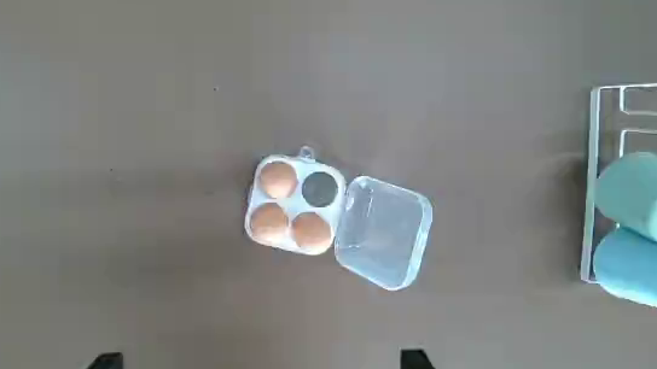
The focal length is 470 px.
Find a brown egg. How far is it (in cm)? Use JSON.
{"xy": [279, 181], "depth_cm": 49.9}
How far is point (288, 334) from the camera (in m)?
0.578
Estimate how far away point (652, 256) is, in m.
0.419
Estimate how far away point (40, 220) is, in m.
0.568
